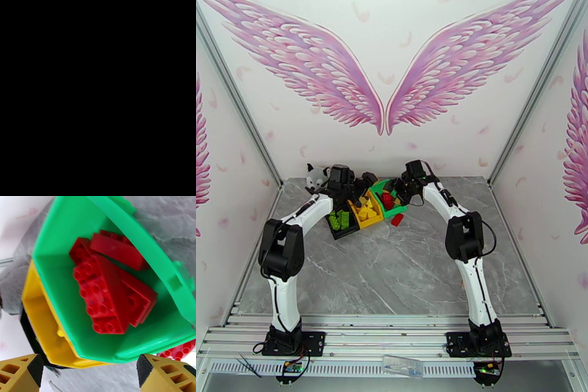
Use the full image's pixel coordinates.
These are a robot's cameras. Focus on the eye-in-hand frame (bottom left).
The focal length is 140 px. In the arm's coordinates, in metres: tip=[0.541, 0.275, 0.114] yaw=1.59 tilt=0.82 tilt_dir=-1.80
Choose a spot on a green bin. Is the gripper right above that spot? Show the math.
Green bin: pixel (53, 261)
Going straight down, the gripper lands at: (147, 319)
Gap right in the picture ≈ -0.110 m
Gap up in the picture ≈ 0.065 m
Picture right, in the arm's axes = (cos(yaw), sin(yaw)) = (cos(1.59), sin(1.59)) = (-0.019, 1.000)
Picture up, in the arm's axes = (-sin(yaw), cos(yaw)) = (-1.000, -0.019)
Move = gap right · picture right + gap up · picture up = -0.110 · (-0.019, 1.000) + 0.065 · (-1.000, -0.019) = (-0.063, -0.111) m
New position = tip + move = (0.541, 0.275) + (-0.063, -0.111) = (0.478, 0.164) m
Distance to move = √((-0.063)² + (-0.111)²) = 0.128 m
Lined up (within 0.02 m)? 0.128 ≥ 0.02, so no
